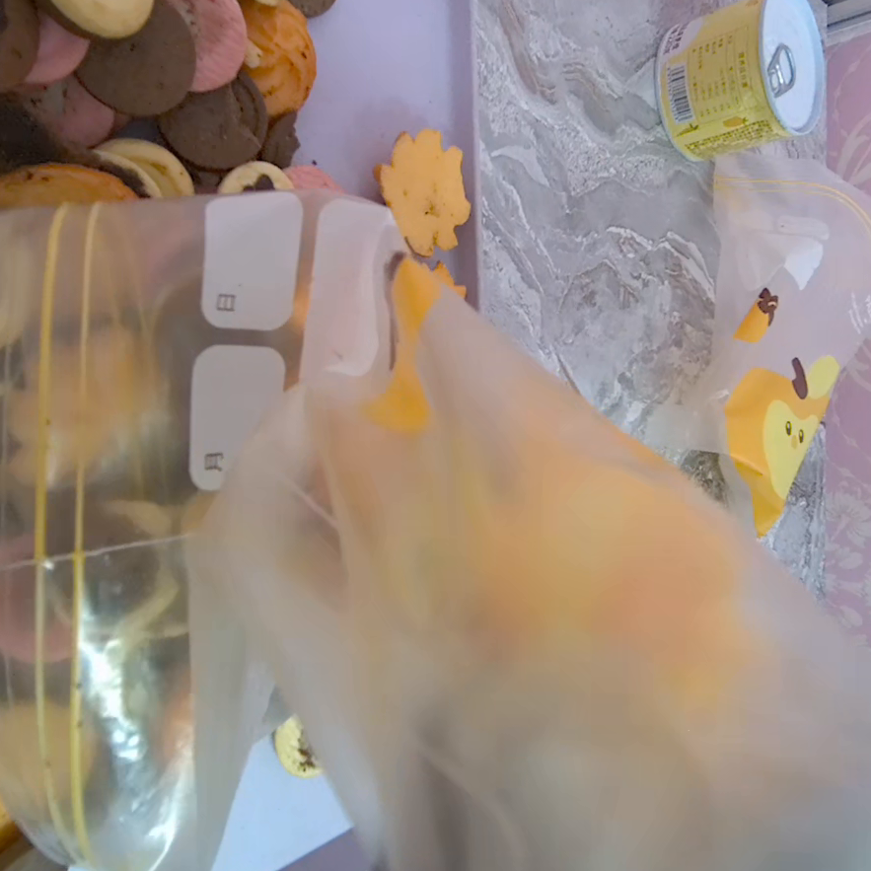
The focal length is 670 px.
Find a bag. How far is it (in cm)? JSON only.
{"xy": [810, 240], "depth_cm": 37.5}
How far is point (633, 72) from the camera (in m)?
0.36
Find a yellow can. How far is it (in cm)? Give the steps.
Pixel: (744, 63)
Endpoints: (658, 93), (823, 49)
Apparent span = √((823 − 658)² + (93 − 49)²) = 171 px
Actual span ≈ 9.4 cm
Distance = focal length × actual span / apparent span = 670 × 9.4 / 171 = 36.8 cm
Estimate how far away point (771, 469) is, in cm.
36.4
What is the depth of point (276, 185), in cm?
20.3
